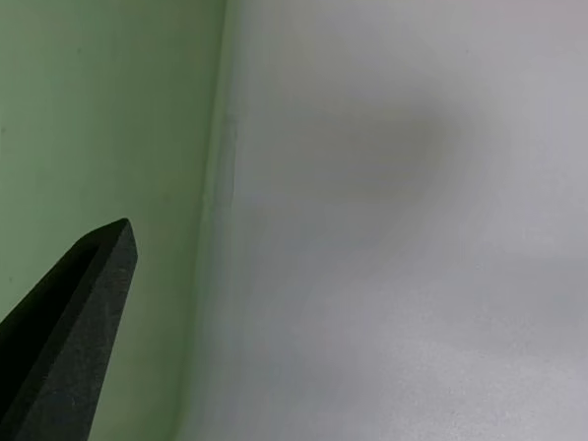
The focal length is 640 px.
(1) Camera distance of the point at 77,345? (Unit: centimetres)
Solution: 9.3 cm
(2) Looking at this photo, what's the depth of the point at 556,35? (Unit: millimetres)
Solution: 223 mm
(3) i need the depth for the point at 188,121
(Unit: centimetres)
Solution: 23.3 cm
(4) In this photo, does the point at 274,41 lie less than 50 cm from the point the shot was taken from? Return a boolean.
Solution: true
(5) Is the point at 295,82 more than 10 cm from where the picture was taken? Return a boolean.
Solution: true
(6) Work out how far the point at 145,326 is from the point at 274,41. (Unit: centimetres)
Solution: 11.3 cm
